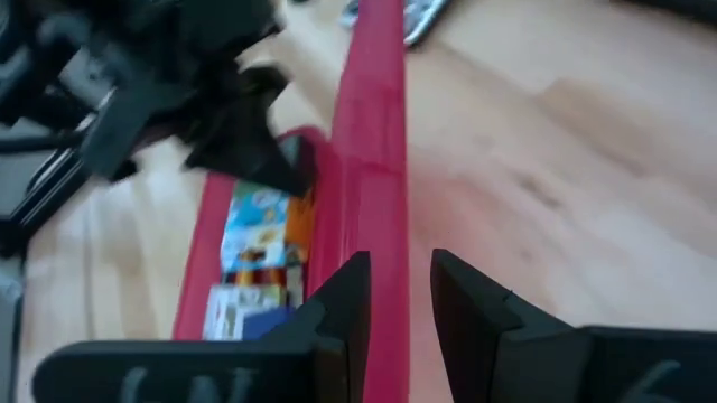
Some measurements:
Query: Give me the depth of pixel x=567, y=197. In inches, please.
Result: ~9.5 inches
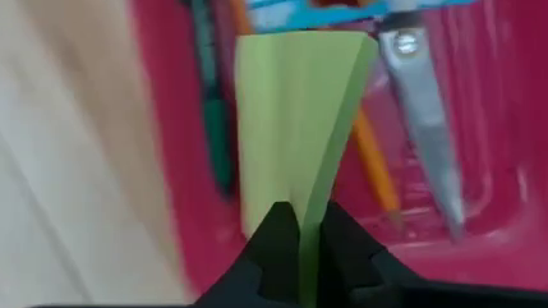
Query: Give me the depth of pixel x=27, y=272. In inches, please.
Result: ~7.9 inches
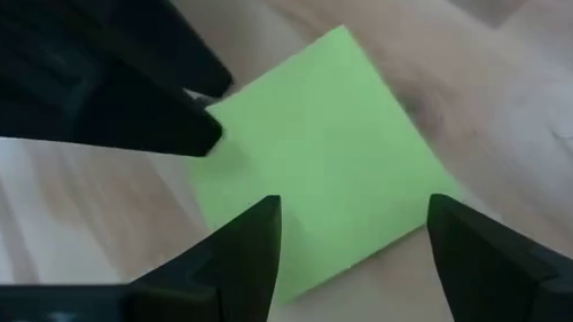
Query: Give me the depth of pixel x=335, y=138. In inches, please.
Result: ~5.4 inches
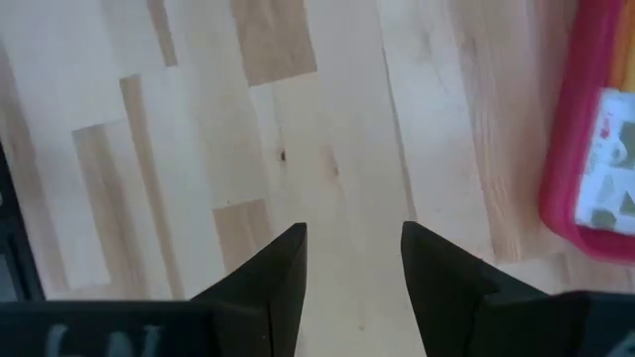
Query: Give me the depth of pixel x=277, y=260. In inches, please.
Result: ~3.0 inches
